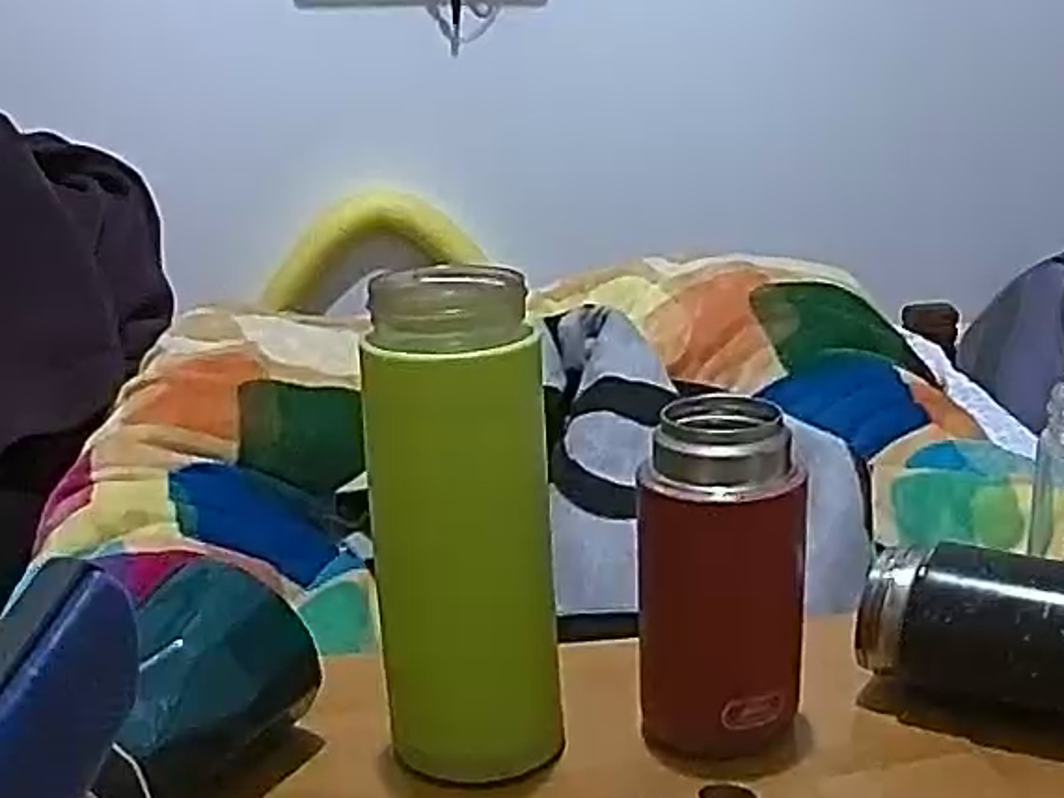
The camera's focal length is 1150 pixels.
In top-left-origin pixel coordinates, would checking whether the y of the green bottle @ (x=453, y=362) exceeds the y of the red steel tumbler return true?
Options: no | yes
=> no
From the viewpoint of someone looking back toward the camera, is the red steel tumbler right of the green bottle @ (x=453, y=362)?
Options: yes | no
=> no
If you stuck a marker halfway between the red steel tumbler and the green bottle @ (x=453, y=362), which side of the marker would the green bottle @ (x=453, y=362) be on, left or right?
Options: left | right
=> left
